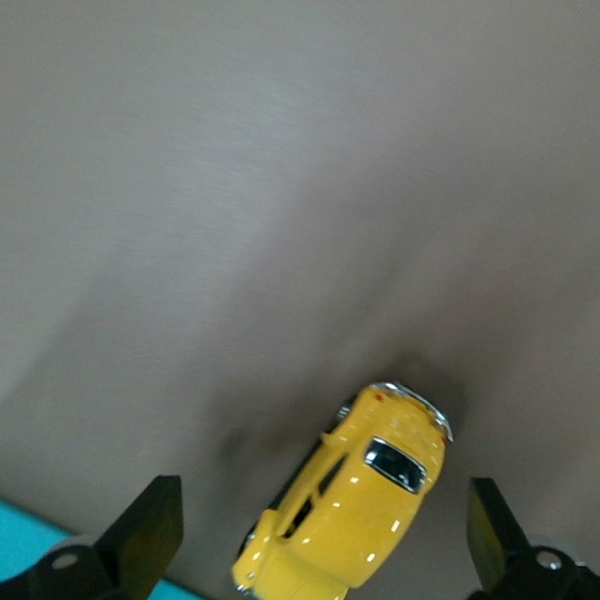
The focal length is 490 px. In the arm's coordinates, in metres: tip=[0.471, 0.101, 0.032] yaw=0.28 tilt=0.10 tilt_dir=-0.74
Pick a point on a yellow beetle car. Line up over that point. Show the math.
Yellow beetle car: at (349, 503)
Where the gripper would land: (327, 488)
Error right in the image ≈ 0.007 m
Error up in the image ≈ -0.001 m
Image right, in the arm's axes = (cos(yaw), sin(yaw)) = (cos(0.28), sin(0.28)) = (0.961, 0.276)
Image up, in the arm's axes = (-sin(yaw), cos(yaw)) = (-0.276, 0.961)
Move = error right × image right + error up × image up = 0.007 × (0.961, 0.276) + (-0.001) × (-0.276, 0.961) = (0.007, 0.001) m
New position = tip + move = (0.471, 0.101) + (0.007, 0.001) = (0.478, 0.102) m
Distance to move = √(0.007² + 0.001²) = 0.007 m
Already lined up (within 0.02 m)? 0.007 < 0.02, so yes
